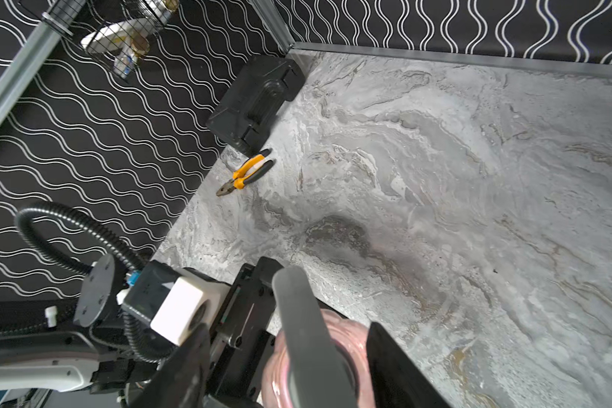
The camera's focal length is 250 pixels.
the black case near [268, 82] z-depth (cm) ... 59.9
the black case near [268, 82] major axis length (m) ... 0.231
